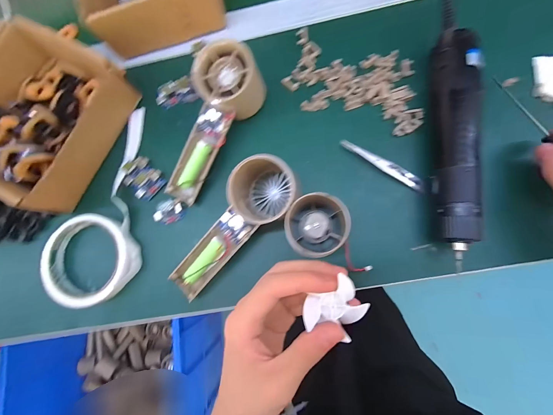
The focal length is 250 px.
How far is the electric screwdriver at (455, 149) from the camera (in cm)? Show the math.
Opposite edges: (457, 28), (457, 271)
Actual size across the line of sight ≈ 22.8 cm
Apparent size = 271 − 28 = 243 px
Depth = focal length × actual size ÷ apparent size = 250 × 22.8 ÷ 243 = 23.5 cm
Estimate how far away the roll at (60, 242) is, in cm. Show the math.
Opposite edges: (39, 261), (142, 261)
Actual size across the line of sight ≈ 10.8 cm
Apparent size = 142 − 39 = 103 px
Depth = focal length × actual size ÷ apparent size = 250 × 10.8 ÷ 103 = 26.2 cm
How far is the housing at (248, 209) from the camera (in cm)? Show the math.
Opposite edges: (169, 278), (289, 166)
Actual size across the line of sight ≈ 16.3 cm
Apparent size = √((289 − 169)² + (278 − 166)²) = 164 px
Depth = focal length × actual size ÷ apparent size = 250 × 16.3 ÷ 164 = 24.8 cm
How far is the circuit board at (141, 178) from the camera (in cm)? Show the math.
Opposite edges: (126, 164), (156, 194)
Actual size across the line of sight ≈ 4.8 cm
Apparent size = √((156 − 126)² + (194 − 164)²) = 42 px
Depth = focal length × actual size ÷ apparent size = 250 × 4.8 ÷ 42 = 28.6 cm
